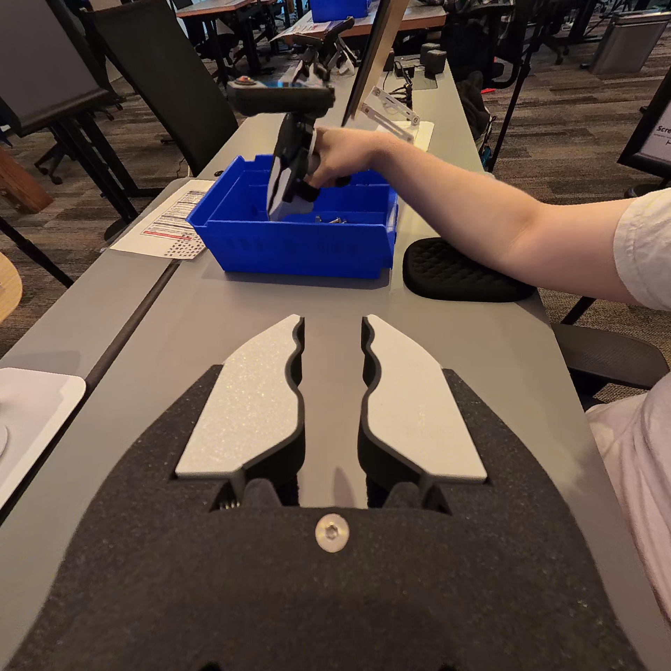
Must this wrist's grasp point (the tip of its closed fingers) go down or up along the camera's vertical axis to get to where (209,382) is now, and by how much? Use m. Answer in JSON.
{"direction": "down", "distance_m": 0.022}

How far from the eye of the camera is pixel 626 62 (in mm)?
2697

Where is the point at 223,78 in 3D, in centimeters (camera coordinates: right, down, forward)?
(-136.5, -313.9, 344.3)

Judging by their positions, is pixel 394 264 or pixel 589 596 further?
pixel 394 264

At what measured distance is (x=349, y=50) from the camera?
49.06 inches

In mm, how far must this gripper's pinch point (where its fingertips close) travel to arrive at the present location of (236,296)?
341

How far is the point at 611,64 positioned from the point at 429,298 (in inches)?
168.85

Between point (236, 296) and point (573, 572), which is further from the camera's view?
point (236, 296)

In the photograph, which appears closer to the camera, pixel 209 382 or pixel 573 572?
pixel 573 572

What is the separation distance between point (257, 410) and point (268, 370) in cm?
1.7

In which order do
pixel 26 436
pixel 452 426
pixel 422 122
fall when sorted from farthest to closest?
1. pixel 422 122
2. pixel 26 436
3. pixel 452 426

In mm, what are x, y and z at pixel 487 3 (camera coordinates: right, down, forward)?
(770, -1681, 1425)

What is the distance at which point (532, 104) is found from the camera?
8.307 ft

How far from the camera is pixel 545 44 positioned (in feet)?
11.330

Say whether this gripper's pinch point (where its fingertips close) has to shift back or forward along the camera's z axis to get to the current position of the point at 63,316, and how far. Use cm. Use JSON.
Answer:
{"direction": "forward", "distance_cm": 30.5}

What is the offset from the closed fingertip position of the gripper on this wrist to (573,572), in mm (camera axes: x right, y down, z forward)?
(42, 49, -96)

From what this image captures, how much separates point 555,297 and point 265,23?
537.2cm

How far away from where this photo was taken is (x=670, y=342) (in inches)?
42.97

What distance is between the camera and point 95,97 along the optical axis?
2.177 ft

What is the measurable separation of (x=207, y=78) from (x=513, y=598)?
5.263 ft

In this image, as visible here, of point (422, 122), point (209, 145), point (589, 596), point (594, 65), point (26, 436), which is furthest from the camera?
point (594, 65)

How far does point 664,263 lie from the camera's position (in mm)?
245

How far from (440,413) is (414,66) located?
166.3 cm

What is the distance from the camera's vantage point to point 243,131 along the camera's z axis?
96.7 centimetres

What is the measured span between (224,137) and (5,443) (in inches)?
49.43

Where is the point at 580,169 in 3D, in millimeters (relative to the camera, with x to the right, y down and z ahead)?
(1608, -1087, 1846)

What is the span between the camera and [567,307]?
1.220 meters
